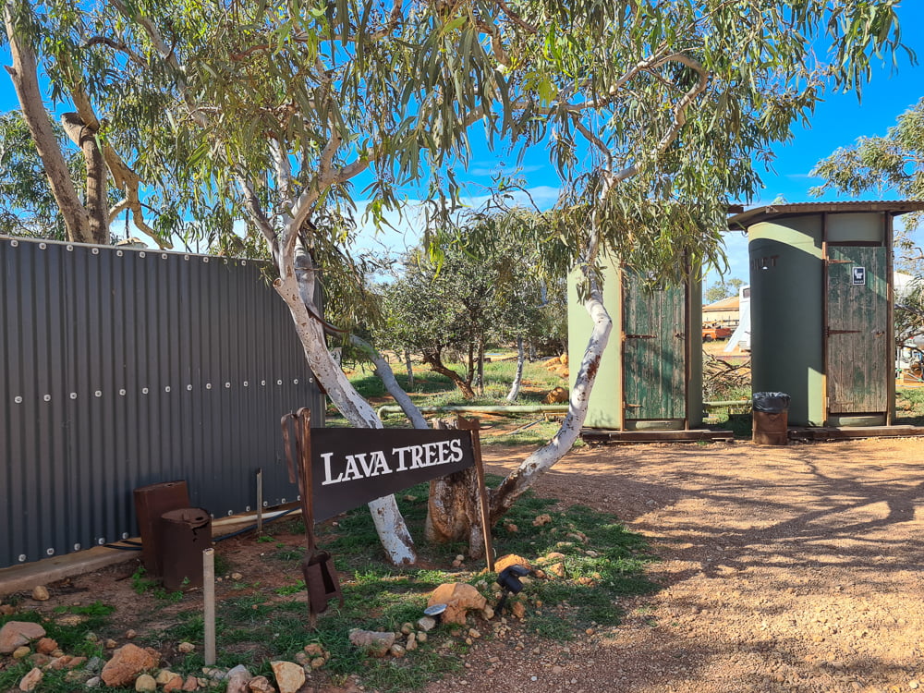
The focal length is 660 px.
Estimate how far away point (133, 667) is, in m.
3.01
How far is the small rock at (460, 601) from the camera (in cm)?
376.0
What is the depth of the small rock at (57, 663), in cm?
310.4
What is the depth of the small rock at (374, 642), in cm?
336.3
